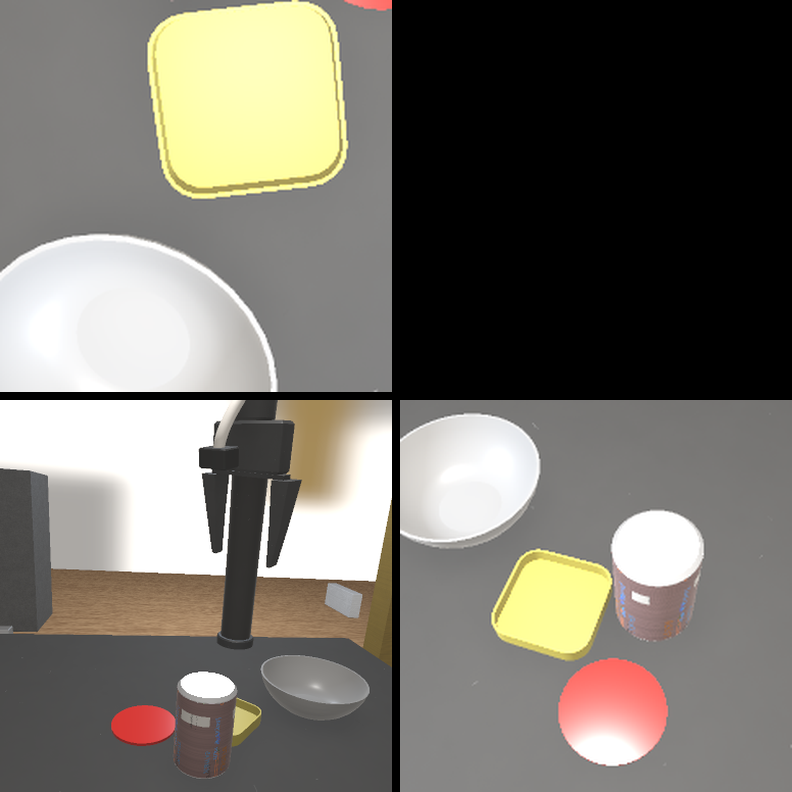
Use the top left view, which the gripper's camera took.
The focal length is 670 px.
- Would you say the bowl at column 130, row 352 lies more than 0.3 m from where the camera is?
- yes
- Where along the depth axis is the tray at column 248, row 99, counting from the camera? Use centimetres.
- 36.1 cm
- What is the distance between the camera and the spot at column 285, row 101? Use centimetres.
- 36.0 cm
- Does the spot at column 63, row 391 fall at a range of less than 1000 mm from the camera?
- yes
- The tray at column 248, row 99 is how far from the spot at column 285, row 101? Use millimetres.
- 20 mm
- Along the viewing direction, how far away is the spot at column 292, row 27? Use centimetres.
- 34.9 cm
